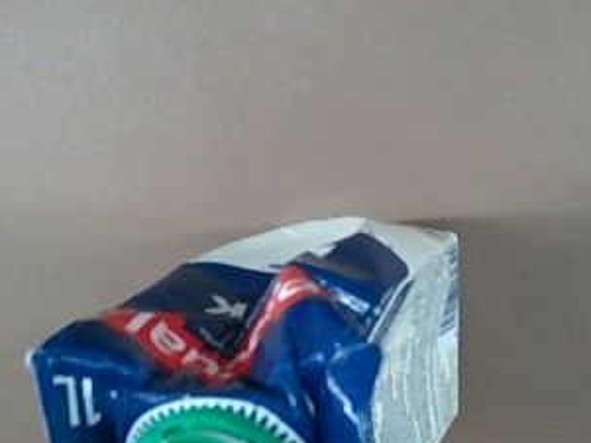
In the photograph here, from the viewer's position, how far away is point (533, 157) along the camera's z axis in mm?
273

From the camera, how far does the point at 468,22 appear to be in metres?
0.270

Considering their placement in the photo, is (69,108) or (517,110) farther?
(69,108)

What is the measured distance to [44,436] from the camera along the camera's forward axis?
333 millimetres

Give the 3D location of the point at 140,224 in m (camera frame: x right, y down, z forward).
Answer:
(-0.063, 0.001, 0.308)

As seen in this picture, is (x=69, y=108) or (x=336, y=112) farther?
(x=69, y=108)

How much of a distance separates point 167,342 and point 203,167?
0.179 metres

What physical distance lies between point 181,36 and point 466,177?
120mm

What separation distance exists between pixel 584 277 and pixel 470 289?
0.041 meters

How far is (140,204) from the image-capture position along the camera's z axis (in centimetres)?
30.7

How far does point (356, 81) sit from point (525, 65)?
2.36 inches

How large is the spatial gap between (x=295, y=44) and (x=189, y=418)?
7.83 inches

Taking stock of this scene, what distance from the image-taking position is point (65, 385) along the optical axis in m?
0.115

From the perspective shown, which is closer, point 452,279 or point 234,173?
point 452,279

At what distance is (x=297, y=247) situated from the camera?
25.9 cm

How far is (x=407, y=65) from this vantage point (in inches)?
10.90

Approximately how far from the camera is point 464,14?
0.270 m

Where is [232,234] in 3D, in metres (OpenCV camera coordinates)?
(-0.025, 0.005, 0.301)

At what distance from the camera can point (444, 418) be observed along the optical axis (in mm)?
275

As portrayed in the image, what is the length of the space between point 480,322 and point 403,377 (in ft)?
0.277

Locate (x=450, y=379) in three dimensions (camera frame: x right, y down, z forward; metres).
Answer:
(0.056, 0.057, 0.275)
